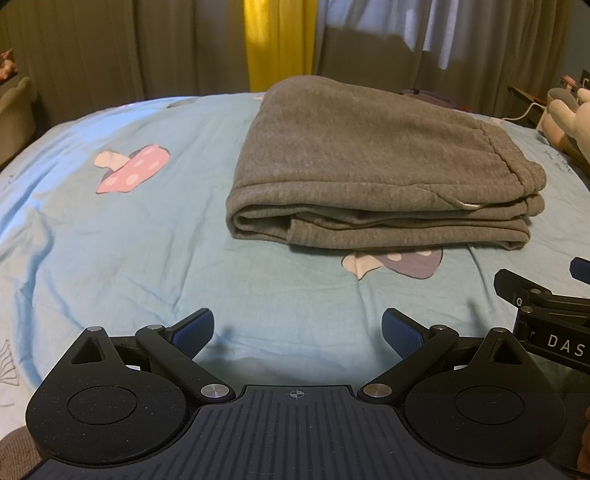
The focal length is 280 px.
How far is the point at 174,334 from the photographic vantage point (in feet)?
0.314

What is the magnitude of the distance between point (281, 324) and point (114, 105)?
53.43 inches

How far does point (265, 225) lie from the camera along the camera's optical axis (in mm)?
234

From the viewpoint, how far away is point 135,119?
0.420 metres

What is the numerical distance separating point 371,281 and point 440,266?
0.236 ft

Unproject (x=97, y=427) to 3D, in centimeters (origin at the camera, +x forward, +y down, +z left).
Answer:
(4.0, 4.1, 4.4)

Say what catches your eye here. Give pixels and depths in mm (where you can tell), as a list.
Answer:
- white cable (527, 110)
- light blue bedsheet (129, 240): 235 mm

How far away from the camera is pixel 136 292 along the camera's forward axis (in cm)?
20.0

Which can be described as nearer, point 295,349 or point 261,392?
point 261,392

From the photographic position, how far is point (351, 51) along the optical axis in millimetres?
973

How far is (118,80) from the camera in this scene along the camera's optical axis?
0.889 m

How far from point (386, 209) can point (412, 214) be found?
3.0cm

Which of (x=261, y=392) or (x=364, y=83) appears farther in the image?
(x=364, y=83)

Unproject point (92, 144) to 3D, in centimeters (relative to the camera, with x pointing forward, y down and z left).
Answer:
(35.9, -17.4, 35.1)

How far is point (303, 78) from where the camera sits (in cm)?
31.4

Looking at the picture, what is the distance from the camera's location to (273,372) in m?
0.170

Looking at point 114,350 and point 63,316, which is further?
point 63,316

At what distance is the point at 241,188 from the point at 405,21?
1.233 metres
